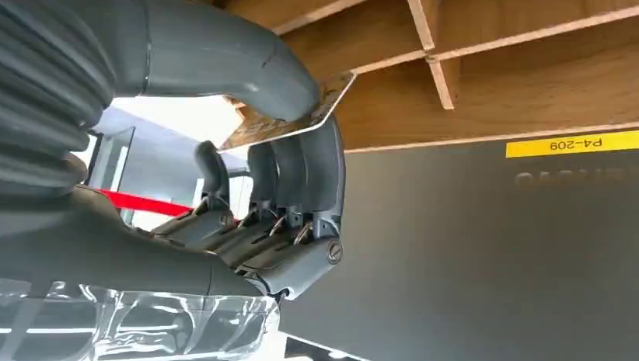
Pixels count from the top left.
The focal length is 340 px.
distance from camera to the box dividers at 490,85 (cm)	12.0
